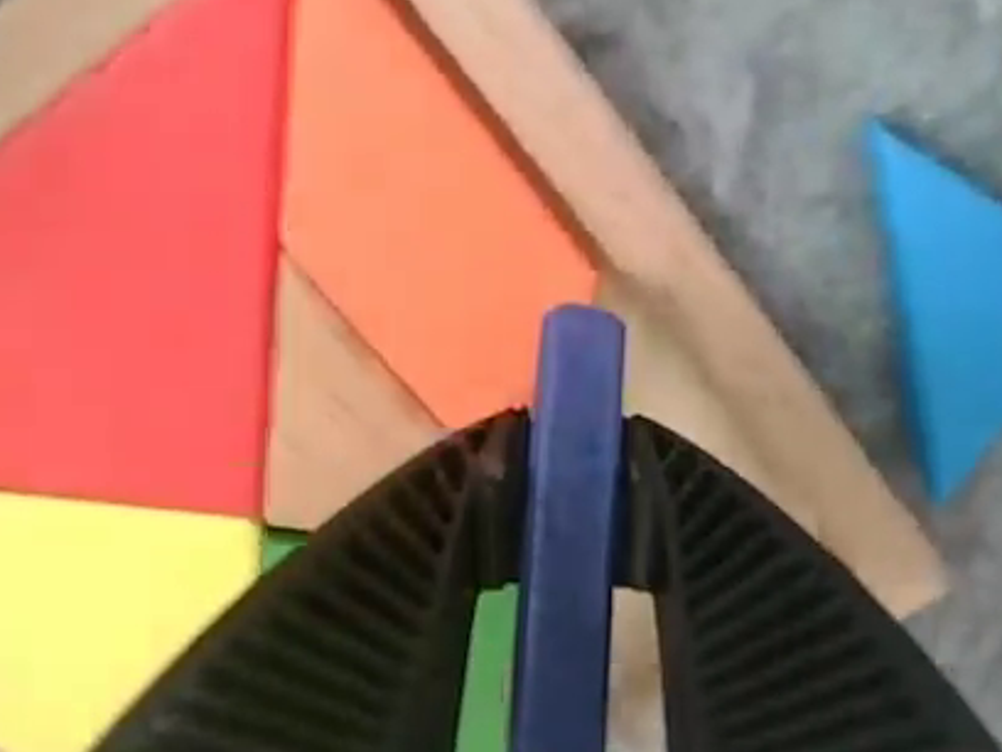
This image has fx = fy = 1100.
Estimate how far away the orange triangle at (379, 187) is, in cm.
13.0
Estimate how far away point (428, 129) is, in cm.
12.7
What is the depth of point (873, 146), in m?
0.129
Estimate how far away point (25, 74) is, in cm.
12.1
